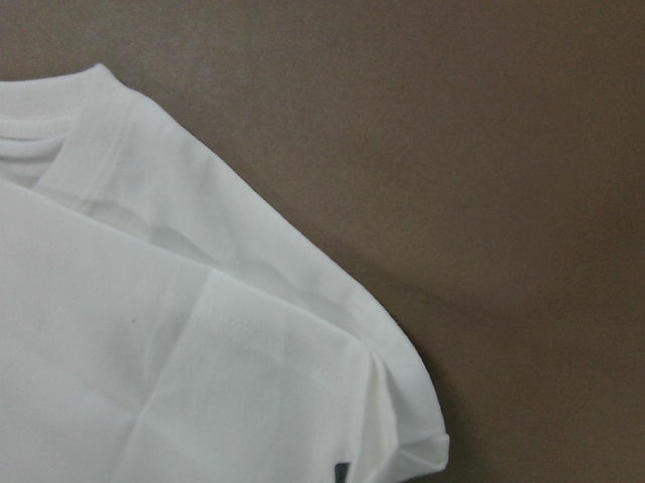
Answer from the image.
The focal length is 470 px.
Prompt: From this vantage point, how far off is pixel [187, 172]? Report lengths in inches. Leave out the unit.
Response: 7.4

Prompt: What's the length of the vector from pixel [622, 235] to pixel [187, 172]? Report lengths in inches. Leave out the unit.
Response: 6.3

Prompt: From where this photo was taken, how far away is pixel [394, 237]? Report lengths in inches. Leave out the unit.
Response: 6.7

